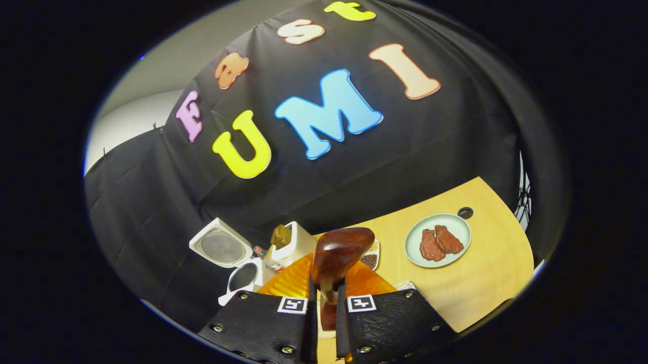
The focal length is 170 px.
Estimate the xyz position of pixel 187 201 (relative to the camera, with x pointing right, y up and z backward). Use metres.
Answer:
(-1.026, -0.142, -0.879)

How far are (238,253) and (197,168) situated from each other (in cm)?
64.9

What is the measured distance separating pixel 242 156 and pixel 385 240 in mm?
758

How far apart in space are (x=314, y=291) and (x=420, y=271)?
1.396 feet

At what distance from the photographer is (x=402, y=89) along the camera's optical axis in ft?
1.45

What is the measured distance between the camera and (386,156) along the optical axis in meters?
0.60

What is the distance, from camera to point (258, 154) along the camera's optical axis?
0.70 m

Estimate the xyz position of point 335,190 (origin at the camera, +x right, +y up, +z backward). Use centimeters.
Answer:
(4.9, -2.6, -71.9)

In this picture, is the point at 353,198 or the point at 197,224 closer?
the point at 353,198

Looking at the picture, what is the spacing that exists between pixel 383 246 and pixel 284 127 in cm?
64.8

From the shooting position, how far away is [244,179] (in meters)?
0.77

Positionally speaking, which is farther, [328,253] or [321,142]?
[321,142]

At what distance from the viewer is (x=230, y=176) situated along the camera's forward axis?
0.77 meters

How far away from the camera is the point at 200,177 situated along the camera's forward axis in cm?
79.6

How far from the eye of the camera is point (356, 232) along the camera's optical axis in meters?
0.08

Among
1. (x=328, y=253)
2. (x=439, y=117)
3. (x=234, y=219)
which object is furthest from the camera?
(x=234, y=219)

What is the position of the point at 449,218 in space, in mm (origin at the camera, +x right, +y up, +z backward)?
(399, -122, -396)

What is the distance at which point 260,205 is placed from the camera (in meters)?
0.83

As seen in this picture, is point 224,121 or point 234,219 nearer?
point 224,121

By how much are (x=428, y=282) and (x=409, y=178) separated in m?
0.47

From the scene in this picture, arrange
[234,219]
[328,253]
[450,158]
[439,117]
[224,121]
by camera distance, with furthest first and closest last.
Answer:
[234,219]
[224,121]
[450,158]
[439,117]
[328,253]

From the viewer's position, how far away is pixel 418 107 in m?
0.46

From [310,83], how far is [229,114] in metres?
0.42
